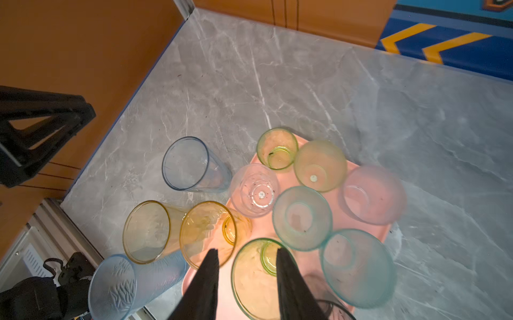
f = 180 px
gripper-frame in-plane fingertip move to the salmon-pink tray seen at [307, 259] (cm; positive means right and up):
[10.1, -21.4]
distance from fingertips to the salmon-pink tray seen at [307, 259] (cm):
28.1
